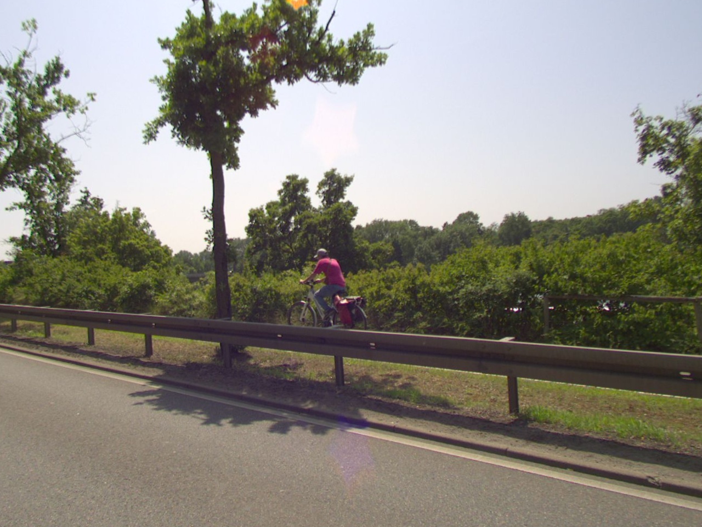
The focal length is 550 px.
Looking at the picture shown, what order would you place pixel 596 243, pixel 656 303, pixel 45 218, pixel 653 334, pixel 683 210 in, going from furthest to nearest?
pixel 45 218
pixel 683 210
pixel 596 243
pixel 656 303
pixel 653 334

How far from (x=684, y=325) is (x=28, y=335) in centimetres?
1251

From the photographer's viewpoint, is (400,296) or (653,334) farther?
(400,296)

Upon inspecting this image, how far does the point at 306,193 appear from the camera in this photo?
21.4 m

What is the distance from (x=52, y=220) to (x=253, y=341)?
25228 millimetres

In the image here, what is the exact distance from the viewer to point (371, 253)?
18.8m

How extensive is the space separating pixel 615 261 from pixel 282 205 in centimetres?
1356

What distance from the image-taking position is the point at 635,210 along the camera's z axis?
1198 cm

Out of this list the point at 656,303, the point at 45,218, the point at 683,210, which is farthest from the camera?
the point at 45,218

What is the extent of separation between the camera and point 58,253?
26001 millimetres

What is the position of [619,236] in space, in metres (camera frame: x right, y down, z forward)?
(4.32, -0.42, 9.62)

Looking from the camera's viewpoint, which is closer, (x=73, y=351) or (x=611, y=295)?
(x=611, y=295)

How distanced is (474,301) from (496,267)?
28.8 inches

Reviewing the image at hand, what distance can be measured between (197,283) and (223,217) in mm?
6349

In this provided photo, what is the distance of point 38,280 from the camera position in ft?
68.5

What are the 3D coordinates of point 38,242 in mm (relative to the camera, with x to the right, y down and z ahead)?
(-14939, -955, 24471)

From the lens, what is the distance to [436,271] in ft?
37.9

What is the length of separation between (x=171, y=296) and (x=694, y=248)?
13036 mm

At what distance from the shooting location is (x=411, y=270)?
1213 cm

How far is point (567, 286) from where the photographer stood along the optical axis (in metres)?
8.74

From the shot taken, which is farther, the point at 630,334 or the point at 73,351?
the point at 73,351

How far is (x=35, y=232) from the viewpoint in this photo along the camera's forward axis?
82.5ft

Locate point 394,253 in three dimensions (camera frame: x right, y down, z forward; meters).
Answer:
(1.45, -0.35, 19.72)
